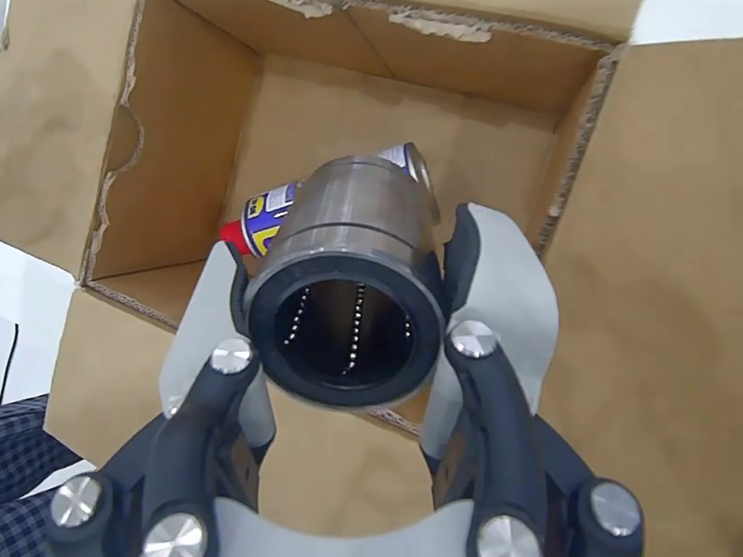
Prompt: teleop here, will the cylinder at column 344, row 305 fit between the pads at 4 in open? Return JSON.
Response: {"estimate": true}

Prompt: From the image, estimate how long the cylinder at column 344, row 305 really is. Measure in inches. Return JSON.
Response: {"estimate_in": 2.9}

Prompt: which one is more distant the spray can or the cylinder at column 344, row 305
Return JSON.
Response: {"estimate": "spray can"}

